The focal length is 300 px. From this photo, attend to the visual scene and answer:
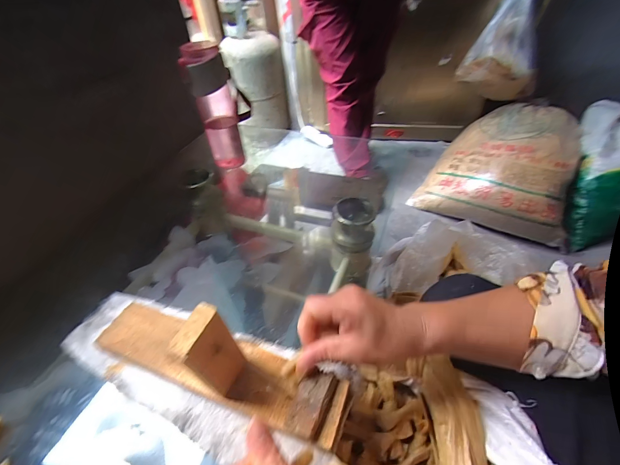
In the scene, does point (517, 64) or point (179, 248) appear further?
point (517, 64)

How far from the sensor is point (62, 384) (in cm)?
32.6

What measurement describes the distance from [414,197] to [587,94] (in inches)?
35.44

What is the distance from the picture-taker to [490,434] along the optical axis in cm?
33.8

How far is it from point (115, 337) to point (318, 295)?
0.24 m

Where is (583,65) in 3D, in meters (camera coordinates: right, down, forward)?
(1.107, -0.678, 1.217)

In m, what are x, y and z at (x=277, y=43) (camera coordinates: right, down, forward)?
(-0.159, -0.912, 1.446)

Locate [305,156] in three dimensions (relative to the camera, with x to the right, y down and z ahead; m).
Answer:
(-0.028, -0.458, 1.810)

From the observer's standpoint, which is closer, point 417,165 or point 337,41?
point 337,41

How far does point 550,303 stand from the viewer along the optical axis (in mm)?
293

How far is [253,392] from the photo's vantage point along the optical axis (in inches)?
11.39

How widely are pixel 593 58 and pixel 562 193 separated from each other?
68.6 cm

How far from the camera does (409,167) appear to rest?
1.43 meters

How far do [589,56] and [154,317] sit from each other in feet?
5.71

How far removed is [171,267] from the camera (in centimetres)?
43.6

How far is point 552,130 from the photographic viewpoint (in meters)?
1.07

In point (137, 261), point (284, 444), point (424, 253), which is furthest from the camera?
point (424, 253)

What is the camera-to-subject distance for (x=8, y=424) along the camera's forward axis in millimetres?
300

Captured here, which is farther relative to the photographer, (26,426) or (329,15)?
(329,15)

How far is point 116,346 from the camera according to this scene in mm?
329

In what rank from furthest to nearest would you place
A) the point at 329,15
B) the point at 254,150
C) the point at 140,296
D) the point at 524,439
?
1. the point at 254,150
2. the point at 329,15
3. the point at 140,296
4. the point at 524,439

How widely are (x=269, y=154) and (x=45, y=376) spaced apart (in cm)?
154.2

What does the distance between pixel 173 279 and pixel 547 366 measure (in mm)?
447
